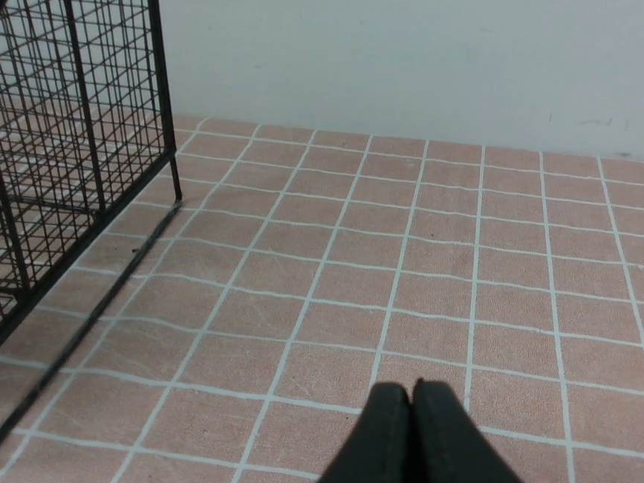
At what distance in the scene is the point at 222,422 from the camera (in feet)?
1.123

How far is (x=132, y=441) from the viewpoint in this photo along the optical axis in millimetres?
335

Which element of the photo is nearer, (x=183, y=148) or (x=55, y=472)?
(x=55, y=472)

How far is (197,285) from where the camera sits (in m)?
0.432

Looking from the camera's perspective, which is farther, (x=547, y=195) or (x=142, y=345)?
(x=547, y=195)

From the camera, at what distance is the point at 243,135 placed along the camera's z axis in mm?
605

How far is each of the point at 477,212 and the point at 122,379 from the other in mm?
271

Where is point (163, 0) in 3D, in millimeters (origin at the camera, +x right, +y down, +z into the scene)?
(-130, -200, 583)

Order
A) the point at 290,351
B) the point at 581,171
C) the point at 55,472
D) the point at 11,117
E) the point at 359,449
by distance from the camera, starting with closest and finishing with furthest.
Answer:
1. the point at 359,449
2. the point at 55,472
3. the point at 290,351
4. the point at 581,171
5. the point at 11,117

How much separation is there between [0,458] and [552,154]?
45.2cm

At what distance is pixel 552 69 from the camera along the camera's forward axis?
1.742 feet

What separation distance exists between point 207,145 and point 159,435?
0.310 m

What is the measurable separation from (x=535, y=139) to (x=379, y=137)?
13.6 centimetres

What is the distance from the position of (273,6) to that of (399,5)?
0.104 meters

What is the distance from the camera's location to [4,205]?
32.4 centimetres

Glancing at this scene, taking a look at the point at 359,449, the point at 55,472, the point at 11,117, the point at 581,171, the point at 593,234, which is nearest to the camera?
the point at 359,449

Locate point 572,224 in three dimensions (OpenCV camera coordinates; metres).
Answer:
(0.181, -0.013, 0.475)

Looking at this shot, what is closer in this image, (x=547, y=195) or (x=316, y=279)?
(x=316, y=279)

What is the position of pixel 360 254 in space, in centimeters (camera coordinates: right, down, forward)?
(2.6, 0.9, 45.4)

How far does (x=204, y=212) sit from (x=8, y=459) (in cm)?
22.1

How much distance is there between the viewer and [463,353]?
1.224 ft

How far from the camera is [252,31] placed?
1.895 ft

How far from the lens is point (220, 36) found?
588 mm
